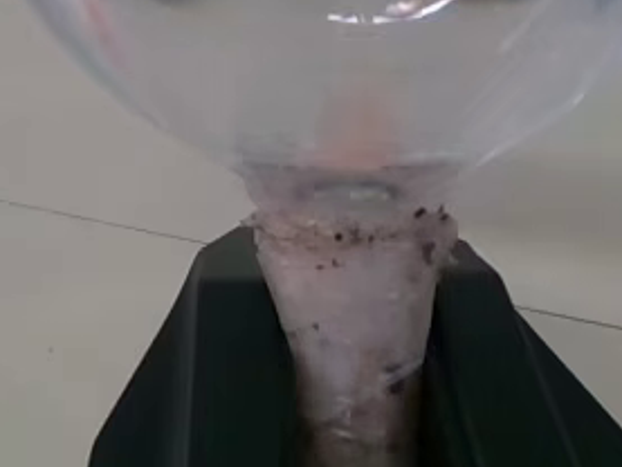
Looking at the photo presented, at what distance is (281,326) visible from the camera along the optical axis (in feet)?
0.229

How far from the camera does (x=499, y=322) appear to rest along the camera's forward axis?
7.2cm

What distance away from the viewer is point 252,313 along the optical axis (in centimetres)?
7.0

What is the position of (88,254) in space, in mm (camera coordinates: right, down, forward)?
(-46, 5, 180)

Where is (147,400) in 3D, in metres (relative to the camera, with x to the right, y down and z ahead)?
(-0.012, 0.012, 0.064)

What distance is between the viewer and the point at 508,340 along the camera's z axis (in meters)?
0.070

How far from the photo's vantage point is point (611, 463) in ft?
0.210

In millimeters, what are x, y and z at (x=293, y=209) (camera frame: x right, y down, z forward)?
(-1, -2, 66)

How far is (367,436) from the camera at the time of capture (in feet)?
0.224

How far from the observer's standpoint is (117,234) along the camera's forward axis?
184 mm

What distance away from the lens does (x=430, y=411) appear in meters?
0.068

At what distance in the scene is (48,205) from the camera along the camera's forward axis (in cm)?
19.3
